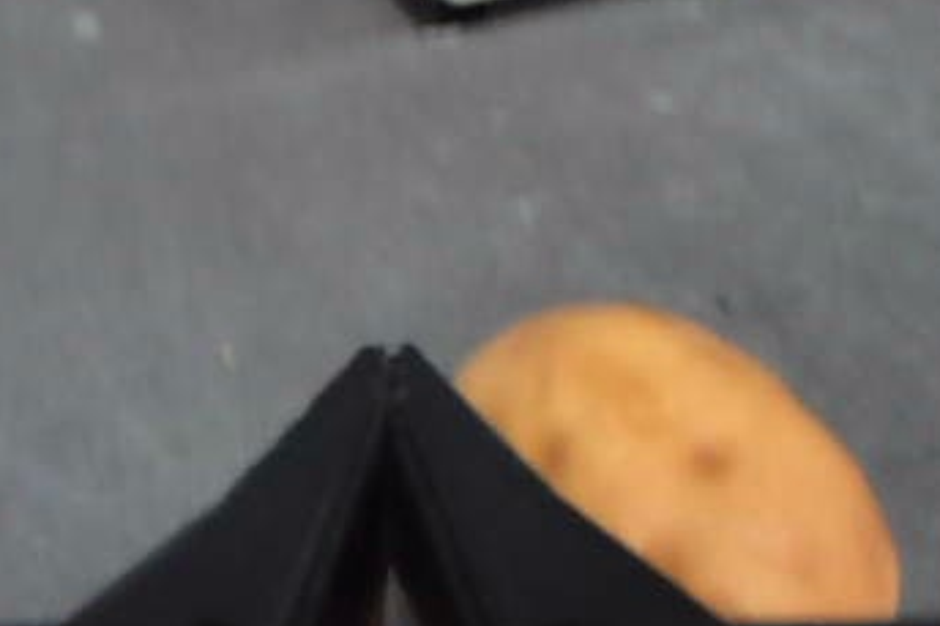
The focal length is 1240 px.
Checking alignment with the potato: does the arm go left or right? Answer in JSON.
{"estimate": "right"}
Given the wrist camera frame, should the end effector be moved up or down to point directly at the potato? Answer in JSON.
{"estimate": "down"}
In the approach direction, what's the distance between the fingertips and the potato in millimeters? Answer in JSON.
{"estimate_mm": 71}
